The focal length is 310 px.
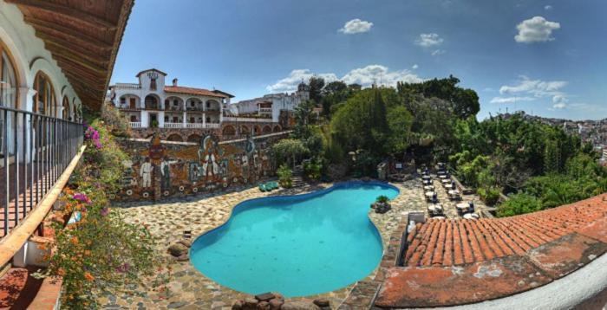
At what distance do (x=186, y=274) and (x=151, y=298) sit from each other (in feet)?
4.91

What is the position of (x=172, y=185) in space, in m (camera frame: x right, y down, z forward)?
(-7.74, 1.83, 18.30)

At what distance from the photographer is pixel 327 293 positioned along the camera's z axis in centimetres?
854

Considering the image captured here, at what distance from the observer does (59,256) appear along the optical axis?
12.1 ft

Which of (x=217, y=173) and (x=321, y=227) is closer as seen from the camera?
(x=321, y=227)

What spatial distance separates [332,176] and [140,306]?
18.4m

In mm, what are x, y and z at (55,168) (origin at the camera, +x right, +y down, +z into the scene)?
(-3166, 171, 3930)

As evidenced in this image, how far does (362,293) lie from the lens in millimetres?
2670

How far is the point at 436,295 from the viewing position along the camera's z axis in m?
2.17

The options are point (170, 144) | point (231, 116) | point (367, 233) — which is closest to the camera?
point (367, 233)

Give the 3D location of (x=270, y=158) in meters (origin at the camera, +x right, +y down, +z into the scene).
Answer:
(-2.67, 0.24, 24.62)

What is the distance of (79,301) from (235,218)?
39.4 feet

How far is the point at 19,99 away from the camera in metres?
5.04

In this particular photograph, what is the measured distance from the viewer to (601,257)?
239cm

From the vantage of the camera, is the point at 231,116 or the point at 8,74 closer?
the point at 8,74

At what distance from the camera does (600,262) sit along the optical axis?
91.0 inches

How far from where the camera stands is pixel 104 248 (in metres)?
5.15

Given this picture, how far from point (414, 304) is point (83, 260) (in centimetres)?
418

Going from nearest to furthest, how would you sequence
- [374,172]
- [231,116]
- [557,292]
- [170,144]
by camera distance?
[557,292] → [170,144] → [374,172] → [231,116]

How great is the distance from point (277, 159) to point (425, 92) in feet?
119

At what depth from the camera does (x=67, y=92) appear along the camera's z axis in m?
9.42

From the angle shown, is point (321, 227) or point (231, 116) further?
point (231, 116)

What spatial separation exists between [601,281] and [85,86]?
38.4 ft
